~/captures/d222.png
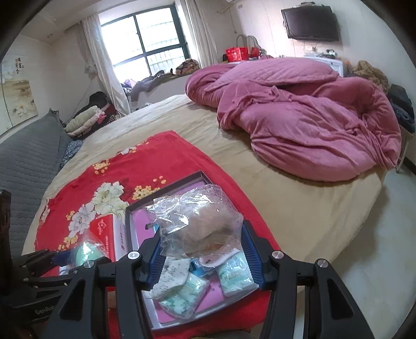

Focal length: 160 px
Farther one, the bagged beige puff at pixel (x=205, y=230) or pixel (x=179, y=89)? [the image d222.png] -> pixel (x=179, y=89)
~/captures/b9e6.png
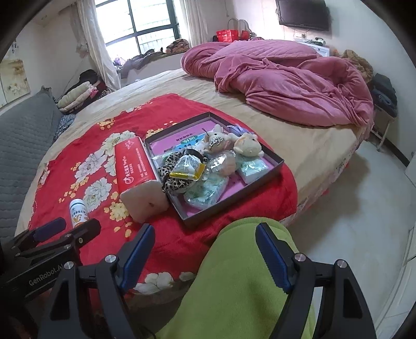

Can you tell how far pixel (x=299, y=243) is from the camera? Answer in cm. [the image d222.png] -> 25
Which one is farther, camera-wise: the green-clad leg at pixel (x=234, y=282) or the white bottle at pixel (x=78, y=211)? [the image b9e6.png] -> white bottle
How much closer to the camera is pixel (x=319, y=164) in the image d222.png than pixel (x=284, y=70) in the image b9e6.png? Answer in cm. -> 15
